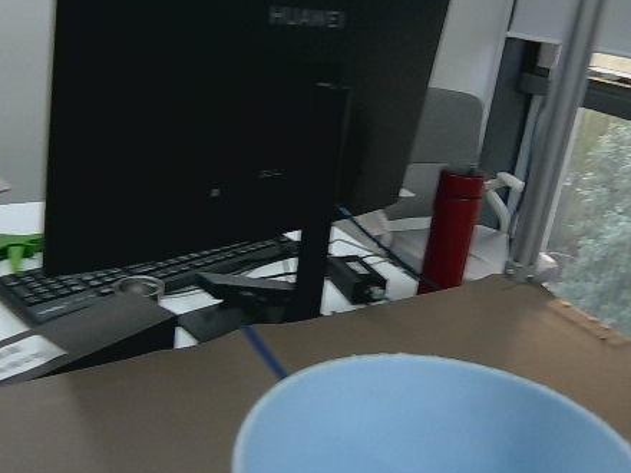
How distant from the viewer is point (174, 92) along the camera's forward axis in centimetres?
61.1

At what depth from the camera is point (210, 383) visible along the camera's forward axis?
0.58 metres

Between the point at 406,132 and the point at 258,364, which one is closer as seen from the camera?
the point at 258,364

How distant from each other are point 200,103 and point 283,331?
0.788 ft

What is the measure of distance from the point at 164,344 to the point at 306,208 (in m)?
0.21

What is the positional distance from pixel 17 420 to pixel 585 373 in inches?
19.71

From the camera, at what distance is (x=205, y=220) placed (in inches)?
27.07

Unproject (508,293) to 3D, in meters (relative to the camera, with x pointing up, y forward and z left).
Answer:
(-0.068, 0.780, -0.230)

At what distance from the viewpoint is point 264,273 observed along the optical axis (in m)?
0.89

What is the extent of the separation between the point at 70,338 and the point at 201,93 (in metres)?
0.26

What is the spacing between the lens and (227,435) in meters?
0.52

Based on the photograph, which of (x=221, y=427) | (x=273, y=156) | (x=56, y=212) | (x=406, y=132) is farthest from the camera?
(x=406, y=132)

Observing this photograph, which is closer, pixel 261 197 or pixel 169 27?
pixel 169 27

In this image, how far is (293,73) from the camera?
0.69m

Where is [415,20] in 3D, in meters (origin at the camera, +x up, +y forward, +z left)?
(0.258, 0.775, -0.119)

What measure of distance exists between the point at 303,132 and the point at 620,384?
0.41 meters

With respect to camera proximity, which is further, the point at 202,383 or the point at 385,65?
the point at 385,65

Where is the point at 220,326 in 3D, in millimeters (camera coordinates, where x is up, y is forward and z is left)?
(-100, 755, 106)

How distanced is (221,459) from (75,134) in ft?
0.94

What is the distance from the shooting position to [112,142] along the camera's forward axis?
58.4 cm

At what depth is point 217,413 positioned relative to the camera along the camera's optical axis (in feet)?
1.78

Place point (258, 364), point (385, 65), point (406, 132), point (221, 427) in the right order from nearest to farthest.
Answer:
point (221, 427)
point (258, 364)
point (385, 65)
point (406, 132)

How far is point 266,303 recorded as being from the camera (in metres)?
0.79
